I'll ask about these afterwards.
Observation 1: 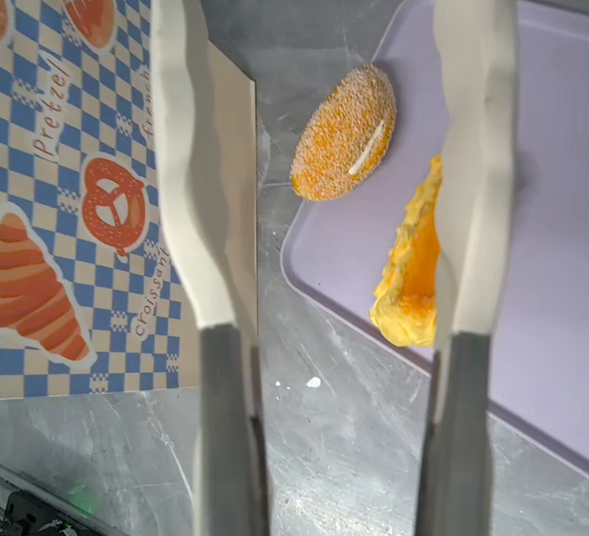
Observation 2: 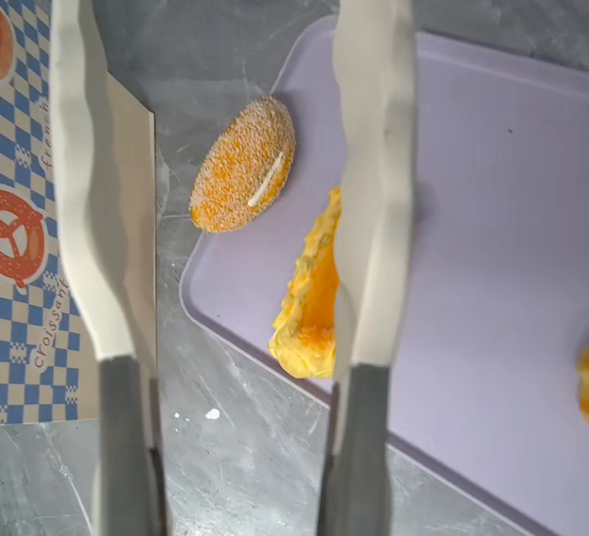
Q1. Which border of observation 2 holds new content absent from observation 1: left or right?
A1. Right.

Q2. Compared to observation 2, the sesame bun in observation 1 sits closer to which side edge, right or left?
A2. Right.

